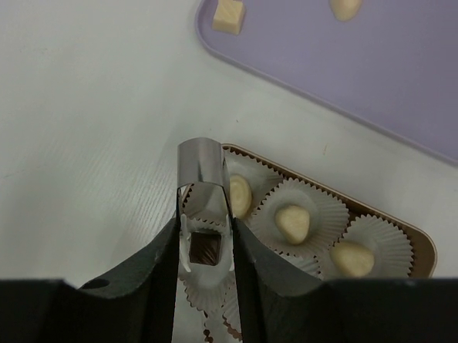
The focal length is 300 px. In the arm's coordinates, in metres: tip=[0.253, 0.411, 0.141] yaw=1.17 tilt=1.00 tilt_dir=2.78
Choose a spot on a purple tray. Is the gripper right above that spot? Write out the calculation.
Purple tray: at (382, 67)
Where the gripper would land: (213, 227)
Gap right in the picture ~ 0.159 m
Gap up in the picture ~ 0.149 m
Picture right, in the arm's axes = (cos(yaw), sin(yaw)) = (cos(1.17), sin(1.17)) = (0.390, 0.921)
Picture up, in the arm's axes = (-sin(yaw), cos(yaw)) = (-0.921, 0.390)
Move = gap right * picture right + gap up * picture up = 0.159 * (0.390, 0.921) + 0.149 * (-0.921, 0.390) = (-0.075, 0.205) m
Target = tip + move = (0.253, 0.411) + (-0.075, 0.205) = (0.178, 0.616) m
Distance to move = sqrt((-0.075)**2 + 0.205**2) = 0.218 m
Lined up (within 0.02 m)? 0.218 >= 0.02, so no
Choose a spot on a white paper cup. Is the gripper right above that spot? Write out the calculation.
White paper cup: at (263, 180)
Where the gripper would land: (213, 227)
Gap right in the picture ~ 0.042 m
Gap up in the picture ~ 0.039 m
Picture right, in the arm's axes = (cos(yaw), sin(yaw)) = (cos(1.17), sin(1.17)) = (0.390, 0.921)
Picture up, in the arm's axes = (-sin(yaw), cos(yaw)) = (-0.921, 0.390)
Move = gap right * picture right + gap up * picture up = 0.042 * (0.390, 0.921) + 0.039 * (-0.921, 0.390) = (-0.020, 0.054) m
Target = tip + move = (0.253, 0.411) + (-0.020, 0.054) = (0.233, 0.465) m
Distance to move = sqrt((-0.020)**2 + 0.054**2) = 0.058 m
Lined up (within 0.02 m)? 0.058 >= 0.02, so no
